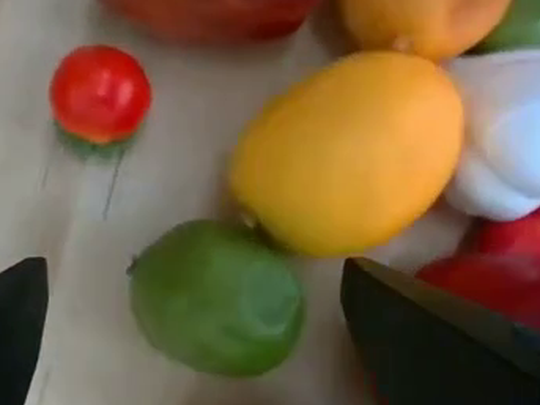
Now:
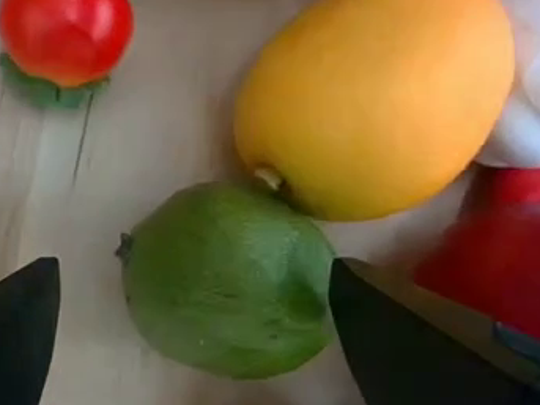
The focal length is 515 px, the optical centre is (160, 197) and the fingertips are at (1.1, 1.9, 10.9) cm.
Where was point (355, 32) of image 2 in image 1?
[319, 106]
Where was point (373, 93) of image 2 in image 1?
[337, 154]
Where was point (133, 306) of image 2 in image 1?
[138, 314]
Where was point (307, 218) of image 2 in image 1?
[281, 252]
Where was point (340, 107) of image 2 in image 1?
[308, 165]
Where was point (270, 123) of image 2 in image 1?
[248, 176]
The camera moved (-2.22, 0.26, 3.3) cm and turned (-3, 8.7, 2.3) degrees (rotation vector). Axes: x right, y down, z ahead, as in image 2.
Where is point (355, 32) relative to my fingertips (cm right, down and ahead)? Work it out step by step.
In image 1: (319, 106)
Lens distortion: small
Corrected for the turn = (319, 106) rotated by (3, -8.7, -2.3) degrees = (234, 77)
Disparity in x = 234 - 355 = -121 px
Pixels from centre = 234 - 160 = 74 px
Depth = (focal length × move right - pixels from centre × move ahead) / disparity = (515 × (-2.22) - 74 × 3.3) / (-121) = (-1143.3 - 244.2) / (-121) = -1387.5 / (-121) = 11.5 cm
Right of the camera = (x - centre x) × depth / focal length = (355 - 160) × 11.5 / 515 = 4.4 cm
Down from the camera = (y - centre y) × depth / focal length = (32 - 197) × 11.5 / 515 = -3.7 cm
Offset = (right, down, depth) - fingertips = (4.4, -3.7, 11.5) - (1.1, 1.9, 10.9) = (3.3, -5.6, 0.6) cm
Would closing now pinch that exact spot? no
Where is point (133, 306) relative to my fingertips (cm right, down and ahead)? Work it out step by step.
In image 1: (138, 314)
Lens distortion: small
Corrected for the turn = (138, 314) rotated by (3, -8.7, -2.3) degrees = (63, 290)
Disparity in x = 63 - 133 = -70 px
Pixels from centre = 63 - 160 = -97 px
Depth = (focal length × move right - pixels from centre × move ahead) / disparity = (515 × (-2.22) - (-97) × 3.3) / (-70) = (-1143.3 - (-320.1)) / (-70) = -823.2 / (-70) = 11.8 cm
Right of the camera = (x - centre x) × depth / focal length = (133 - 160) × 11.8 / 515 = -0.6 cm
Down from the camera = (y - centre y) × depth / focal length = (306 - 197) × 11.8 / 515 = 2.5 cm
Offset = (right, down, depth) - fingertips = (-0.6, 2.5, 11.8) - (1.1, 1.9, 10.9) = (-1.7, 0.6, 0.9) cm
Would closing now pinch that exact spot? maybe
